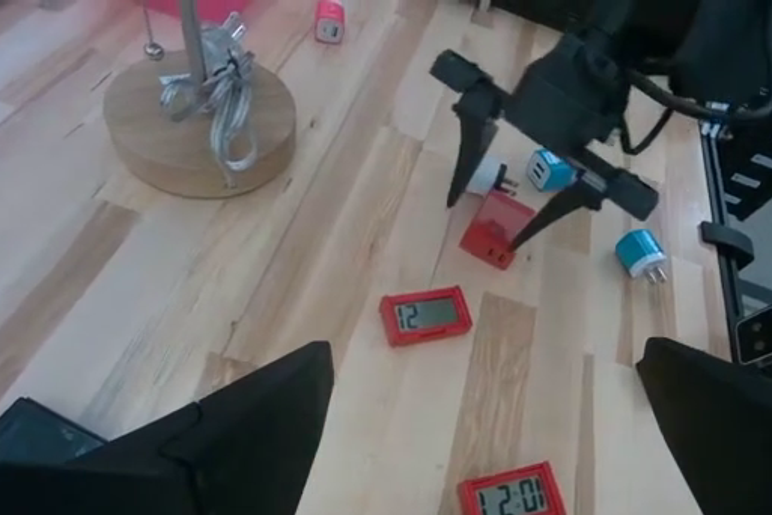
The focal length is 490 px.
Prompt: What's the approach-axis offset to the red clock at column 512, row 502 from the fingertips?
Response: About 146 mm

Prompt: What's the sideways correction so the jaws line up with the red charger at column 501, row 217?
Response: 33 mm to the right

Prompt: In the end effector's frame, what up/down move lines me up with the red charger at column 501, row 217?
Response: 41 mm down

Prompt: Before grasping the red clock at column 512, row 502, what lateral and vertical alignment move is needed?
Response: 29 mm to the right, 186 mm down

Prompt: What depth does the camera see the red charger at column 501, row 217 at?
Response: About 422 mm

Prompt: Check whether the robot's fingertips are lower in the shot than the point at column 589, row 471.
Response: No

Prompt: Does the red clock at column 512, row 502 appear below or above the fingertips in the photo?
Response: Below

